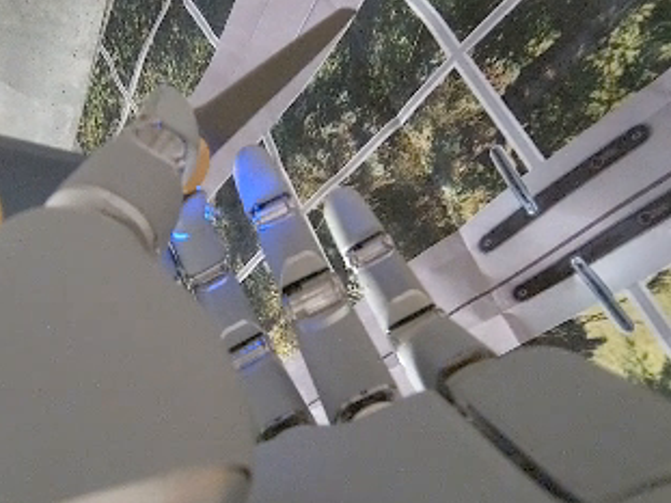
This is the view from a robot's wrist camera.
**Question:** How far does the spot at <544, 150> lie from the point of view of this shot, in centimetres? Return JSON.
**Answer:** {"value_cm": 41.9}

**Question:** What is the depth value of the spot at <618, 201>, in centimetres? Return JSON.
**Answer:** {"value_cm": 39.0}

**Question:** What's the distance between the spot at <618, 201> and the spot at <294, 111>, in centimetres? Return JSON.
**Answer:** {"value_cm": 32.4}

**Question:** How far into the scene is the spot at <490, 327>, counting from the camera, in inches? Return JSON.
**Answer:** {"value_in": 16.9}

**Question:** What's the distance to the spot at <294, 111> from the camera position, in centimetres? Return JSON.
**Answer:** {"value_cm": 57.2}

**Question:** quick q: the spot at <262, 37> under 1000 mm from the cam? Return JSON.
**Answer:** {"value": true}

